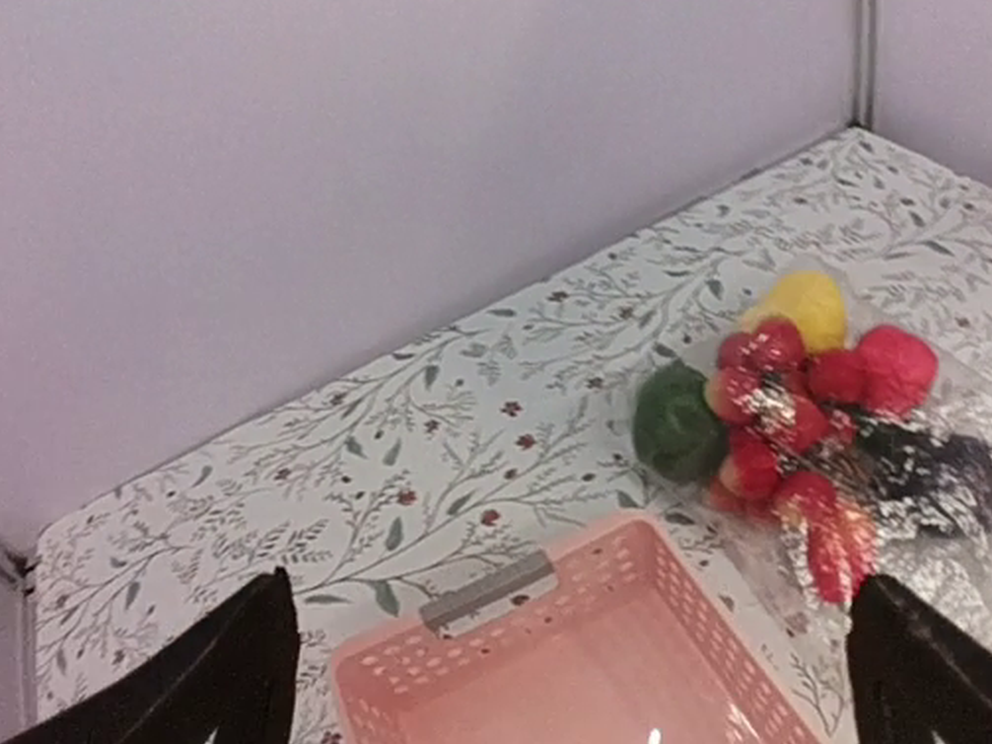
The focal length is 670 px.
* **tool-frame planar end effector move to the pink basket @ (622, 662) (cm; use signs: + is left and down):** (-3.1, 28.9)
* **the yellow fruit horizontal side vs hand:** right
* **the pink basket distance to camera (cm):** 37.2
